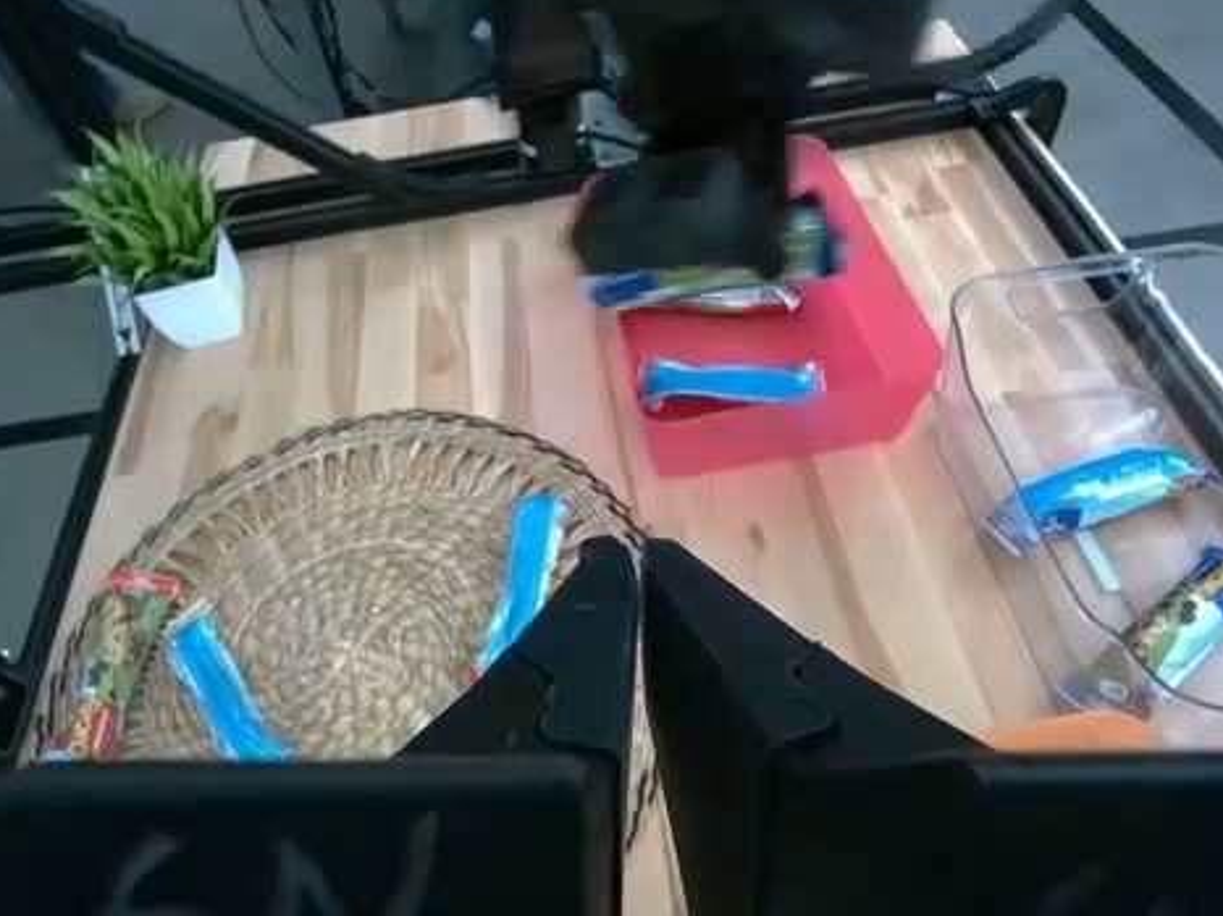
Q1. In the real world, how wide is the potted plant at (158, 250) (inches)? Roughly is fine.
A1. Around 4 in, I'd say.

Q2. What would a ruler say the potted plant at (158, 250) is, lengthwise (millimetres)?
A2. I'd say 157 mm.

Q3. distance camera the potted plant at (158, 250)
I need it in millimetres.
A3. Its depth is about 604 mm.

